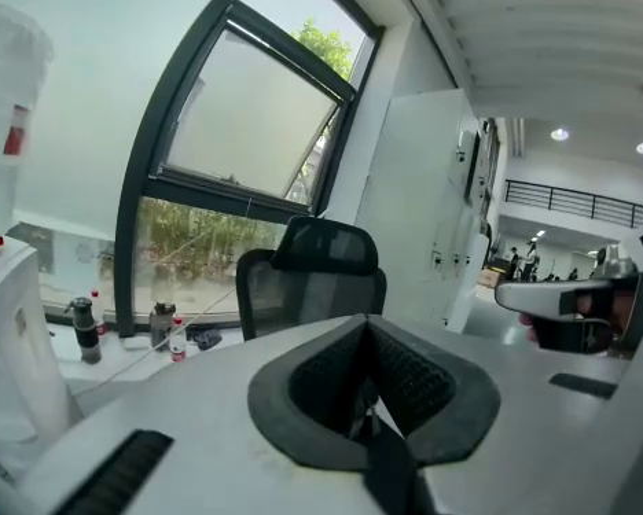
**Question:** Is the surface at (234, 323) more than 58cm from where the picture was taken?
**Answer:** yes

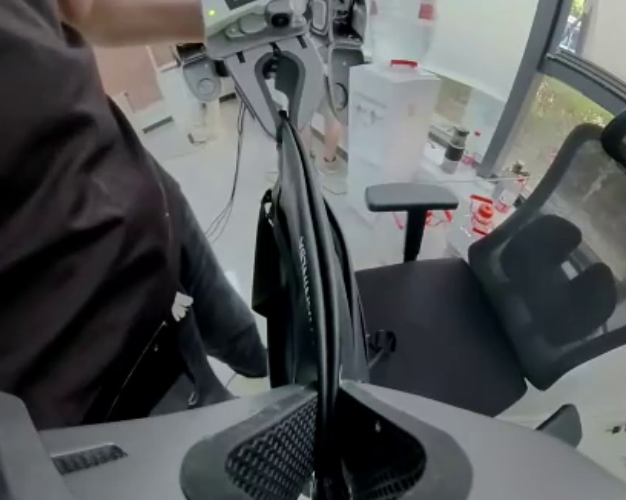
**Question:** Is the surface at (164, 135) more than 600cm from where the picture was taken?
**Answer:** no

